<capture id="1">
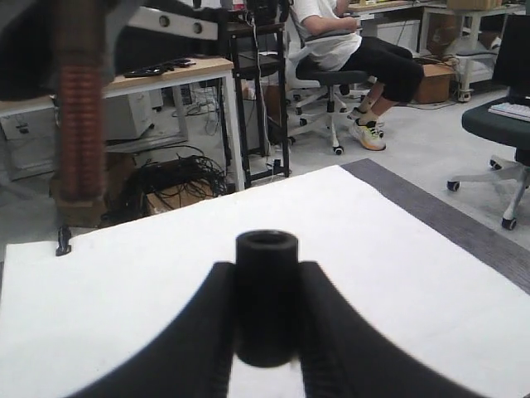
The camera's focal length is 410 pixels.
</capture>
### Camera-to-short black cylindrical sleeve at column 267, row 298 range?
From where the picture was taken, the short black cylindrical sleeve at column 267, row 298 is about 0.11 meters away.

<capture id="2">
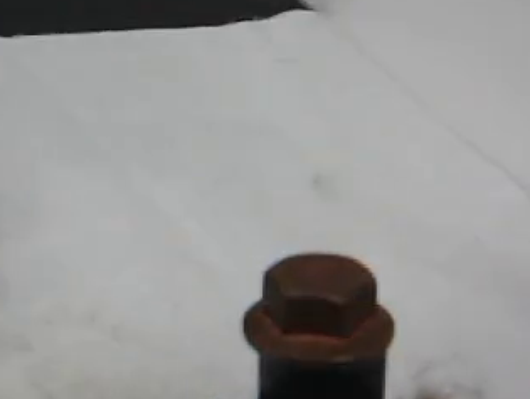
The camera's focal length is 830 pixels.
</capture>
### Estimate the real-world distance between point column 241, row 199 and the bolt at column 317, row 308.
The real-world distance between point column 241, row 199 and the bolt at column 317, row 308 is approximately 0.45 meters.

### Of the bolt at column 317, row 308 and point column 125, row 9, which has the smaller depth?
Looking at the bolt at column 317, row 308 and point column 125, row 9, what sits nearer the lens is the bolt at column 317, row 308.

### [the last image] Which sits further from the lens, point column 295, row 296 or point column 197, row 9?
Comparing how far point column 197, row 9 and point column 295, row 296 are from the camera, the farther is point column 197, row 9.

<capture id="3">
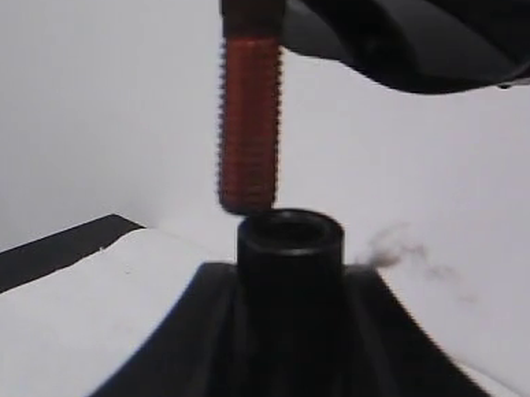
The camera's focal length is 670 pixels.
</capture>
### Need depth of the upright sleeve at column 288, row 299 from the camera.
The estimated depth of the upright sleeve at column 288, row 299 from the camera is 0.11 meters.

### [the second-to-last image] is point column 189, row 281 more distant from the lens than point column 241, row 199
no

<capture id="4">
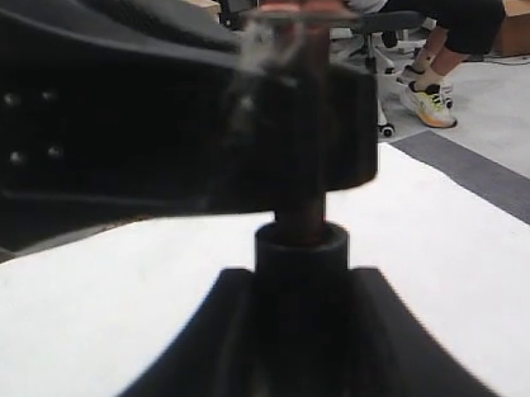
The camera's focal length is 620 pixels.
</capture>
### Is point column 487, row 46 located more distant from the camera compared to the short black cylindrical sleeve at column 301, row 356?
yes

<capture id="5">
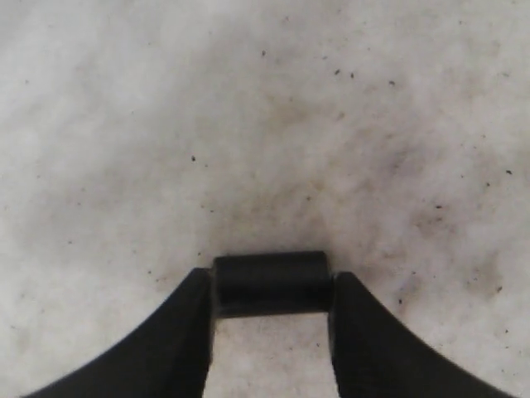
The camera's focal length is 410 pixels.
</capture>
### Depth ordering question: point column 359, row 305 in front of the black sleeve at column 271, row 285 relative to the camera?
yes

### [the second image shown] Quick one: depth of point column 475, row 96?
The distance between the lens and point column 475, row 96 is 0.75 meters.

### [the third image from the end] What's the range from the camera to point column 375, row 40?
Point column 375, row 40 has a depth from the camera of 0.16 meters.

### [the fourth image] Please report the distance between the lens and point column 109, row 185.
The distance between the lens and point column 109, row 185 is 0.13 meters.

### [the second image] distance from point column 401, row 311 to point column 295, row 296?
The estimated distance from point column 295, row 296 to point column 401, row 311 is 0.45 meters.

